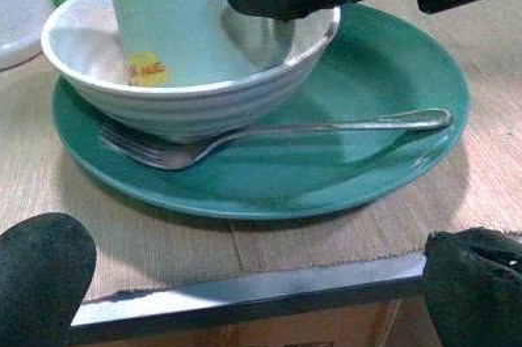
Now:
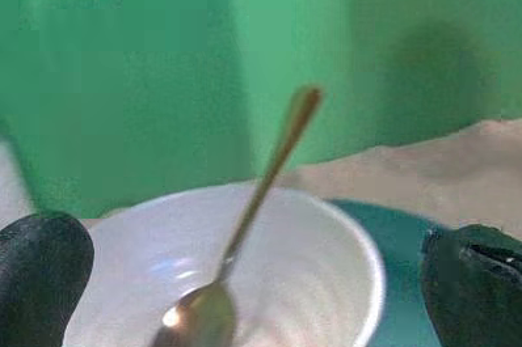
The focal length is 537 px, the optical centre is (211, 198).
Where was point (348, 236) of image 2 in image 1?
out of view
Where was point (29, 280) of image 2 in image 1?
on the gripper
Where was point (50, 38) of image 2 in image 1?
out of view
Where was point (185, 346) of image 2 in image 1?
hidden
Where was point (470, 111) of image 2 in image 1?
out of view
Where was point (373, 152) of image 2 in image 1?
out of view
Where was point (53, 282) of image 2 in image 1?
on the gripper
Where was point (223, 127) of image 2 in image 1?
out of view
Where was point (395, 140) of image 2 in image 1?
out of view
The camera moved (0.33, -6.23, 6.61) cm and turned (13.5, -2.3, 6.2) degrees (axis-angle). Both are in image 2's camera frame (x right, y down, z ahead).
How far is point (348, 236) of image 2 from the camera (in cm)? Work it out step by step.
In image 1: out of view, so can't triangulate
Estimated depth ≈ 23.0 cm
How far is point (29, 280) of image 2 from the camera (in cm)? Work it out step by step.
In image 1: it moves with the camera, so can't triangulate
Estimated depth ≈ 7.6 cm
